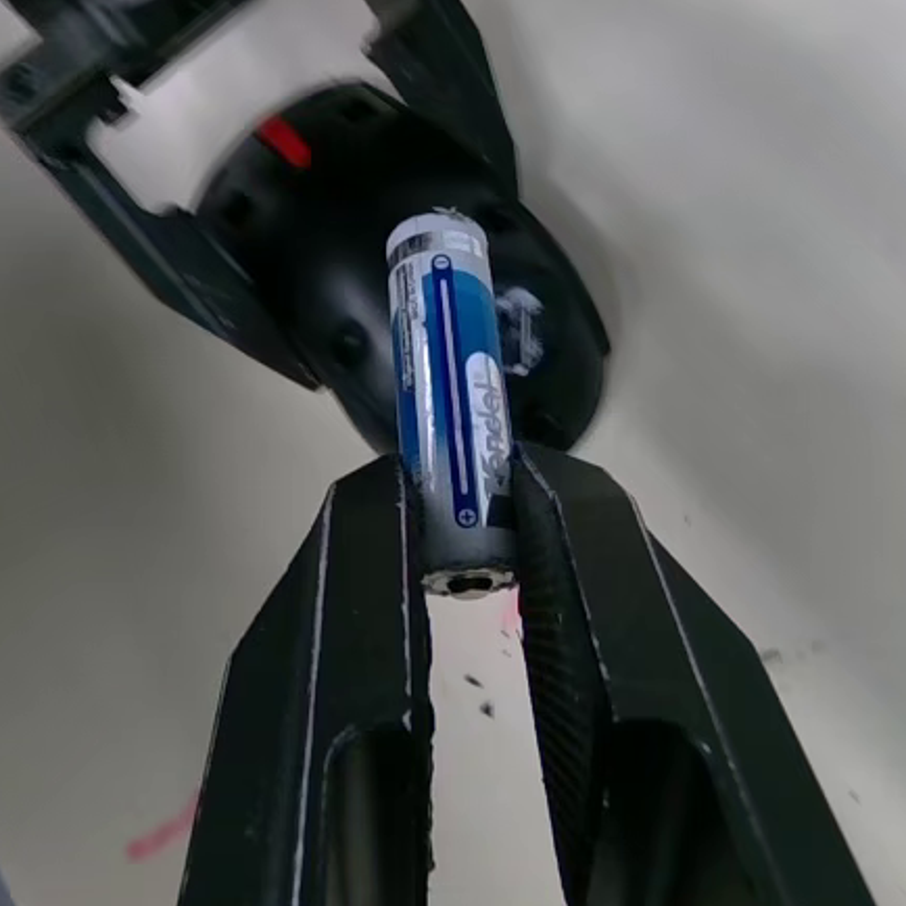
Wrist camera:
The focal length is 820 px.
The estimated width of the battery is 0.5 inches.
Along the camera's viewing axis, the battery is 4.0 inches out.
